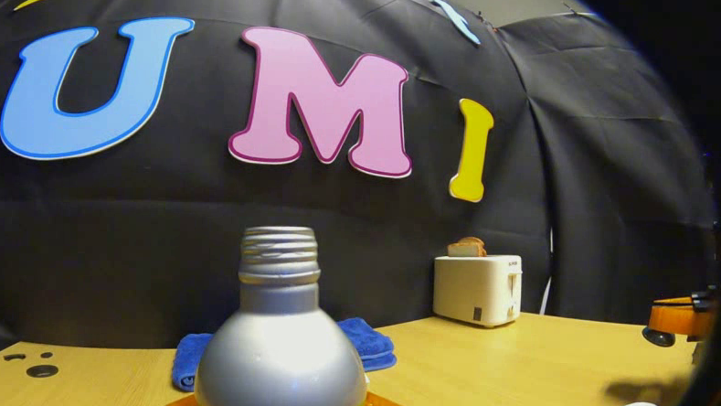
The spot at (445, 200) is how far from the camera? 61.3 cm.
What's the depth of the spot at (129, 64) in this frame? 27.9 cm.
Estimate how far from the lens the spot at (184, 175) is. 32.9 cm.
